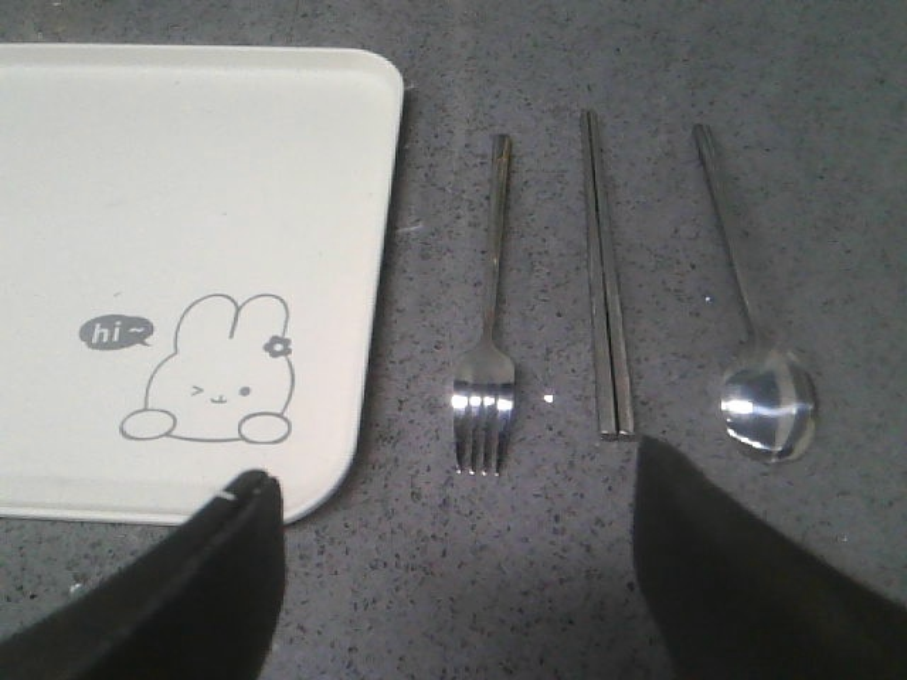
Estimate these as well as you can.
(1) What sign is the tray near (196, 191)'s horizontal offset from centre if leftward counts as positive, negative or positive?
Solution: Positive
(2) To remove the spoon near (767, 388) from the shot by discarding one half, left or right, which half goes?
Solution: Right
(3) Ignoring the half of the frame that the part of the tray near (196, 191) is in, which half remains to look at, left or right?
Solution: Right
(4) Taking min over x of the image's centre point and the spoon near (767, 388), which would be picked, the object or the centre?
Solution: The centre
